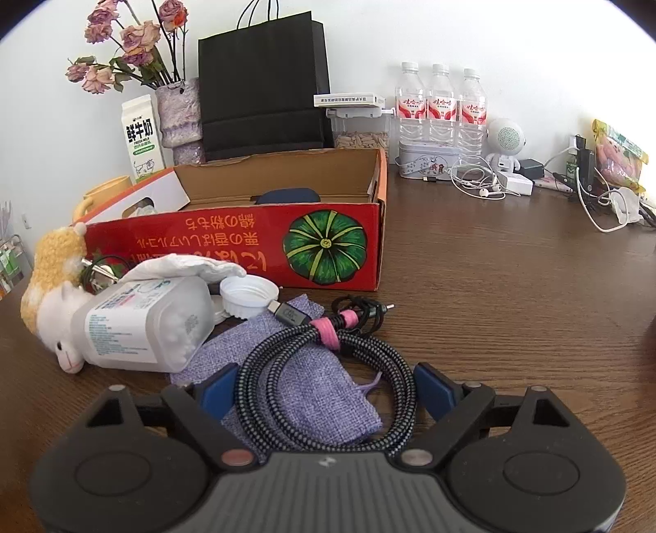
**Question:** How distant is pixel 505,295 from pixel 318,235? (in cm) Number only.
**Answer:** 15.6

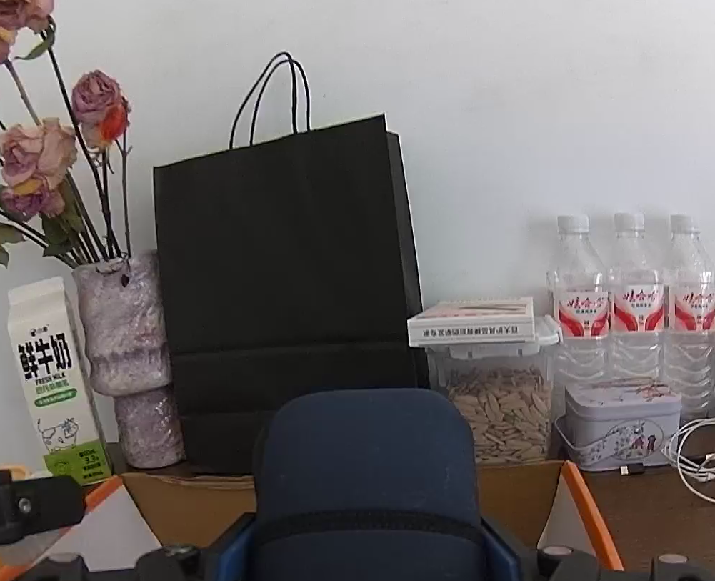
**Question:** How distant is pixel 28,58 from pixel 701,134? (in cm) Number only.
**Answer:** 66.2

